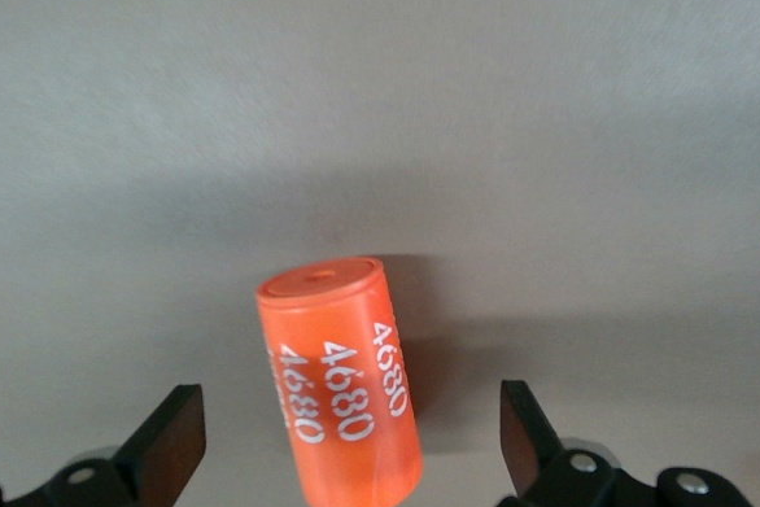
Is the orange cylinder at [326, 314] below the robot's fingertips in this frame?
no

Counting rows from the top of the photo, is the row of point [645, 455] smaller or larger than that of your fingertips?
larger

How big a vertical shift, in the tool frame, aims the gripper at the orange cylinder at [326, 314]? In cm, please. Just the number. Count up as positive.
2.6

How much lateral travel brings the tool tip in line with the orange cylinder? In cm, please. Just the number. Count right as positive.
-0.9

